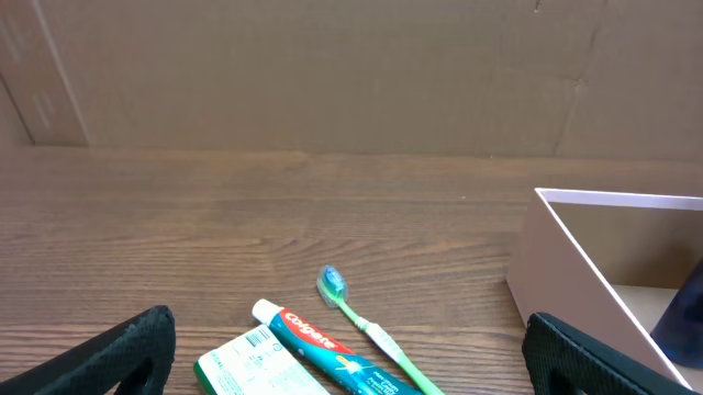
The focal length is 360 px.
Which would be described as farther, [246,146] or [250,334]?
[246,146]

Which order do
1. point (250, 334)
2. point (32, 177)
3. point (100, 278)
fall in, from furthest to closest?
point (32, 177), point (100, 278), point (250, 334)

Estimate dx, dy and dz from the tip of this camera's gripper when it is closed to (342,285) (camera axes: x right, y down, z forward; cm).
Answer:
(-0.8, 4.4, 22.4)

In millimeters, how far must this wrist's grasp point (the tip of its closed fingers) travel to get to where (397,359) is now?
195

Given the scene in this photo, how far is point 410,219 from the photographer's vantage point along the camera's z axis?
0.45 m

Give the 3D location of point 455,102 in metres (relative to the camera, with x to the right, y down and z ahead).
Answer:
(0.167, -0.157, 0.577)

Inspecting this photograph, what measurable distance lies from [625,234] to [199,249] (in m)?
0.42

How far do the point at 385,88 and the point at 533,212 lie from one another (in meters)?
0.34

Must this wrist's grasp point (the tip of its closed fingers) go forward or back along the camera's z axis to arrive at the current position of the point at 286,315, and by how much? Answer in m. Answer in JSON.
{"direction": "forward", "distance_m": 0.189}

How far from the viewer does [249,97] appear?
22.39 inches

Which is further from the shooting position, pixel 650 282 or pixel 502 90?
pixel 502 90

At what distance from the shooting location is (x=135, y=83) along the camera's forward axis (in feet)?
1.82

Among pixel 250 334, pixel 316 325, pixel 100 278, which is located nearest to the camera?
pixel 250 334

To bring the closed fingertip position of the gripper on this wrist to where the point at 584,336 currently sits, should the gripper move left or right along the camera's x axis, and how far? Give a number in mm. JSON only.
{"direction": "right", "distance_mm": 52}

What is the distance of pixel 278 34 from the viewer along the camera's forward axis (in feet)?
1.71

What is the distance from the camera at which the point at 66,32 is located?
516 mm

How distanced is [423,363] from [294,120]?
43.3 centimetres

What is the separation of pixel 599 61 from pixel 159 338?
0.68 m

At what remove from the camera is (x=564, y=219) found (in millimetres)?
315

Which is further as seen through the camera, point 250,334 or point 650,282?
point 650,282

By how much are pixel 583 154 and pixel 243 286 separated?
0.61 m

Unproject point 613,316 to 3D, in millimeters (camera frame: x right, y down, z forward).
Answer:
(147, 66, 199)

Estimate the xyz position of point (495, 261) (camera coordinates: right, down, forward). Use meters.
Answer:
(0.154, 0.067, 0.382)

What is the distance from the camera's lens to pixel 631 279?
0.35m

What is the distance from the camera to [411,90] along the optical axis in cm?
56.7

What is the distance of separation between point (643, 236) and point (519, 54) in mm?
336

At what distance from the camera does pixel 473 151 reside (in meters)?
0.62
